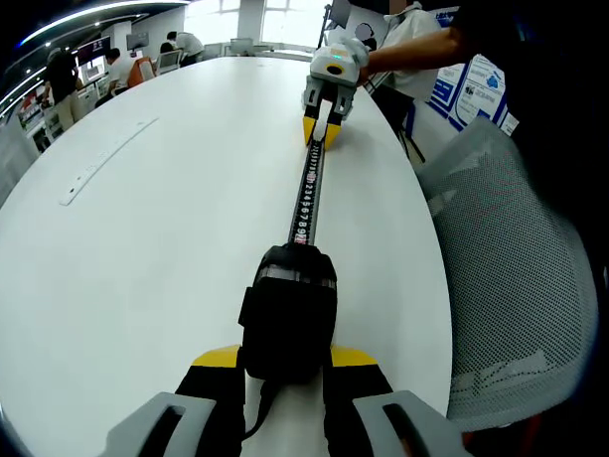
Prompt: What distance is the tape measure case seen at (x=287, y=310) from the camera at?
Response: In this image, the depth of the tape measure case seen at (x=287, y=310) is roughly 0.091 m.

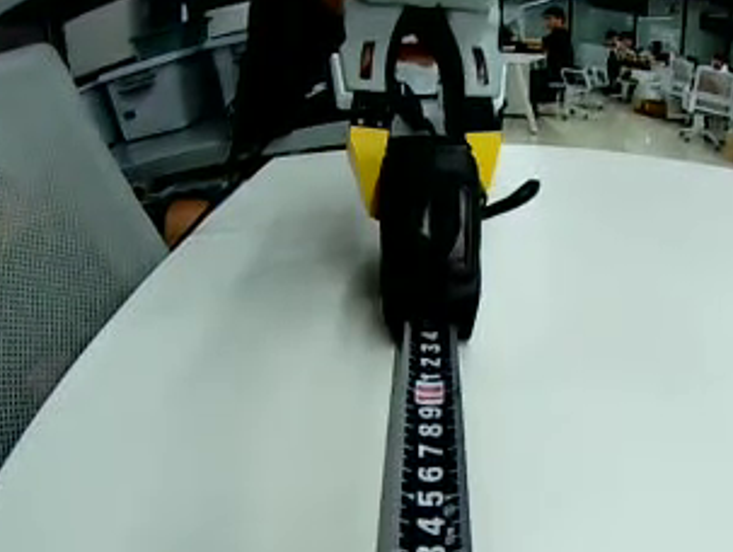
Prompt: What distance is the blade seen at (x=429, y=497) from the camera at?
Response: In this image, the depth of the blade seen at (x=429, y=497) is roughly 0.142 m.

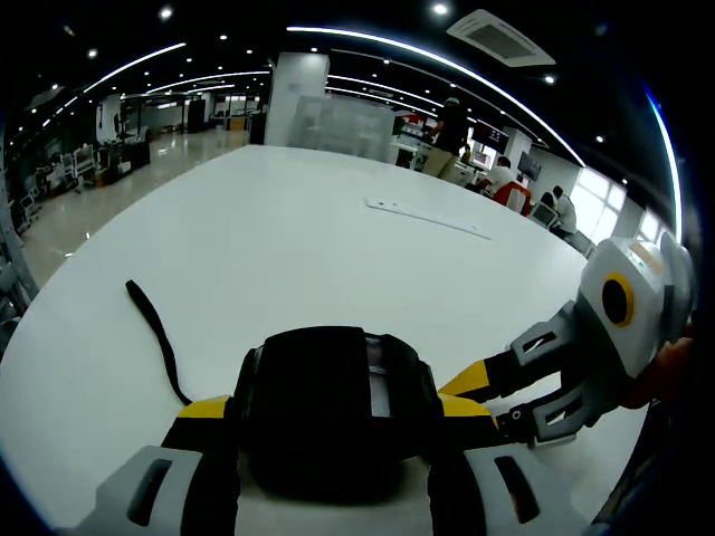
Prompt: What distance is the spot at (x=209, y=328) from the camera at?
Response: In this image, the depth of the spot at (x=209, y=328) is roughly 0.165 m.

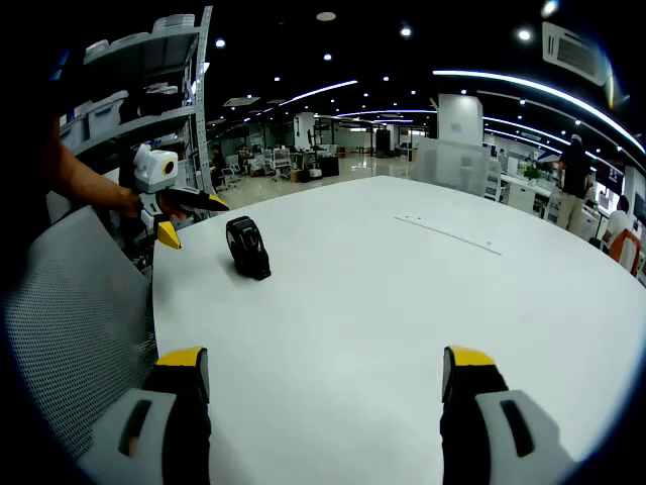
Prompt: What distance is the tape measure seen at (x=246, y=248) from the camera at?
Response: In this image, the depth of the tape measure seen at (x=246, y=248) is roughly 0.321 m.

